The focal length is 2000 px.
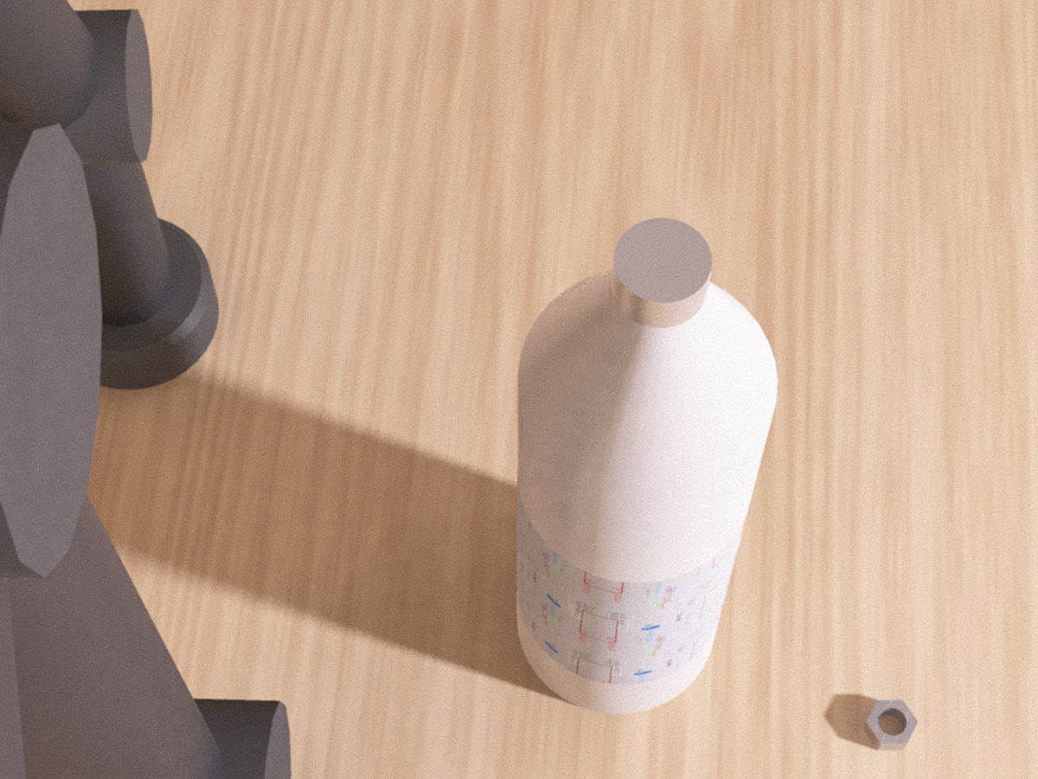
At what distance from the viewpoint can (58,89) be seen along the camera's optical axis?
0.719m

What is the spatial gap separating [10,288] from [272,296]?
2.085ft

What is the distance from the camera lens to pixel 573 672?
32.76 inches

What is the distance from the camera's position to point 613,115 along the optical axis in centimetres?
100.6

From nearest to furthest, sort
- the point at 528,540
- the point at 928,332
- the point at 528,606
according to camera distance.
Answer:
the point at 528,540 < the point at 528,606 < the point at 928,332

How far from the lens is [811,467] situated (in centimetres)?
91.8

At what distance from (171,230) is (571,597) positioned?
0.971ft

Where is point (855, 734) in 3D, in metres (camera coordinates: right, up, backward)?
(0.145, -0.149, -0.861)

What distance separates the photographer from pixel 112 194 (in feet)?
2.693

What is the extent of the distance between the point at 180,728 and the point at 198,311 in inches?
14.88

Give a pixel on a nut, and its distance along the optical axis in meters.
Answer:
(897,712), 0.859 meters

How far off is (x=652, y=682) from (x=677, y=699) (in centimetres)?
3.9

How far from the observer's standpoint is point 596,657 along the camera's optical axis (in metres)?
0.804

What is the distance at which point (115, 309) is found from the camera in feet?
2.938

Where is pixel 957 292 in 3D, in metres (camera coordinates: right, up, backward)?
(0.211, 0.046, -0.960)

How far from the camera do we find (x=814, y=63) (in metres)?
1.021

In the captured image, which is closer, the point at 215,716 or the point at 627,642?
the point at 215,716

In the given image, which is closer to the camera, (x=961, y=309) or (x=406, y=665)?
(x=406, y=665)
